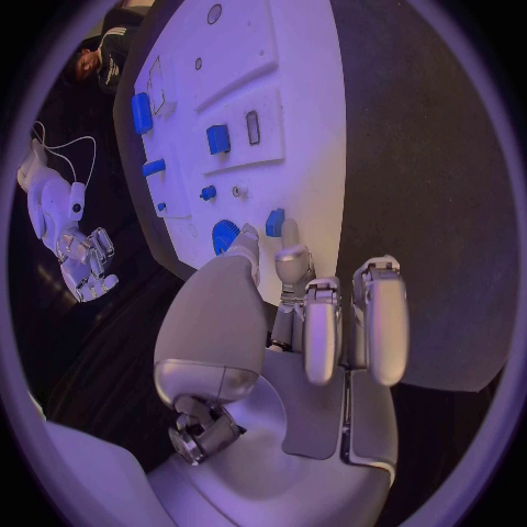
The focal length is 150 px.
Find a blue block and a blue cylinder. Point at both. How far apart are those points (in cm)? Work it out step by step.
Blue block: pixel (219, 134), depth: about 12.4 cm
Blue cylinder: pixel (158, 165), depth: about 19.3 cm
Offset in the image plane: about 13.9 cm
Depth offset = 19.3 - 12.4 = 6.9 cm
Straight-line distance = sqrt(offset in the image plane^2 + depth offset^2) = sqrt(13.9^2 + 6.9^2) = 15.5 cm
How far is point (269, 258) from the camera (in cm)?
19.5
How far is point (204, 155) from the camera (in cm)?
16.4
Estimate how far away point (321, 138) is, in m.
0.104
